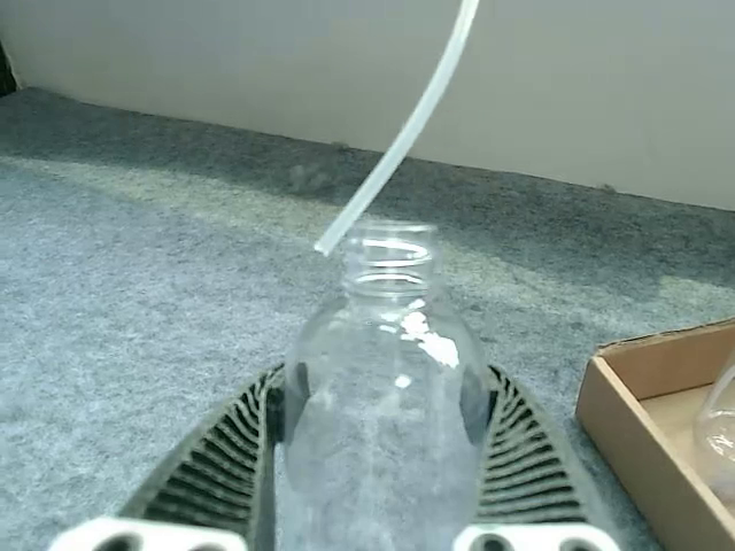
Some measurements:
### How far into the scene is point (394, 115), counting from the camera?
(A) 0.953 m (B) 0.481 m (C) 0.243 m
(B) 0.481 m

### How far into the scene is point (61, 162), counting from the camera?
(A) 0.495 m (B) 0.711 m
(A) 0.495 m

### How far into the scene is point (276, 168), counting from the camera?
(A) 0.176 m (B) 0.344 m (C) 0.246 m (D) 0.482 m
(D) 0.482 m

